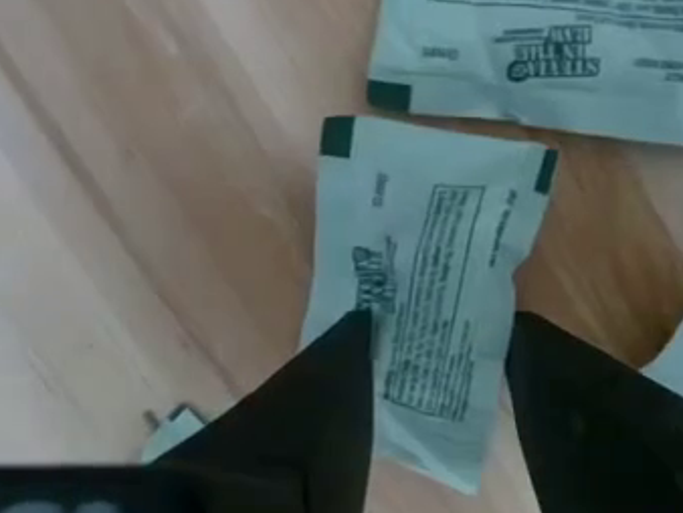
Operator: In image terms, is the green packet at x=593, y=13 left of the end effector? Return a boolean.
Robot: false
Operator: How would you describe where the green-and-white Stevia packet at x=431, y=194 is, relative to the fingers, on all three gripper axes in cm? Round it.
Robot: 0 cm left, 3 cm up and 0 cm back
